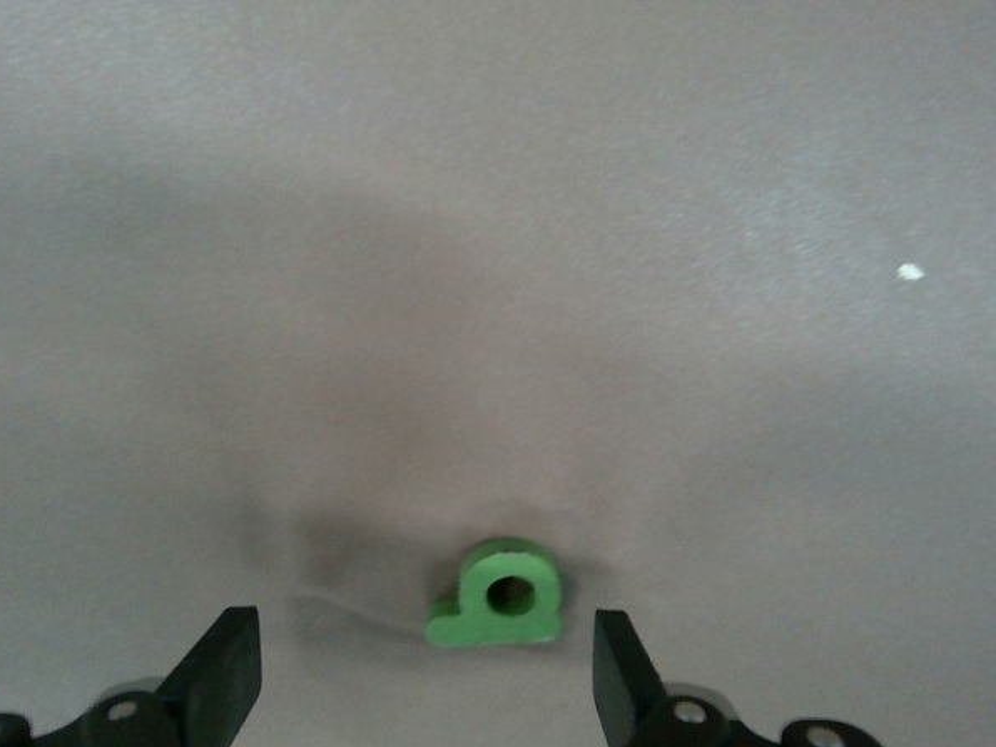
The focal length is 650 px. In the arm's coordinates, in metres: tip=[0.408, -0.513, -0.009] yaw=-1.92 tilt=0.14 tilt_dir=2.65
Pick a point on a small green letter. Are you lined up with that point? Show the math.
Small green letter: pixel (500, 595)
Spot straight below the gripper: (425, 652)
Gap right in the picture ≈ 0.019 m
Gap up in the picture ≈ 0.016 m
Picture right, in the arm's axes = (cos(yaw), sin(yaw)) = (cos(-1.92), sin(-1.92)) = (-0.342, -0.940)
Picture up, in the arm's axes = (-sin(yaw), cos(yaw)) = (0.940, -0.342)
Move = gap right * picture right + gap up * picture up = 0.019 * (-0.342, -0.940) + 0.016 * (0.940, -0.342) = (0.009, -0.023) m
New position = tip + move = (0.408, -0.513) + (0.009, -0.023) = (0.417, -0.536) m
Distance to move = sqrt(0.009^2 + (-0.023)^2) = 0.025 m
Lined up (within 0.02 m)? 0.025 >= 0.02, so no
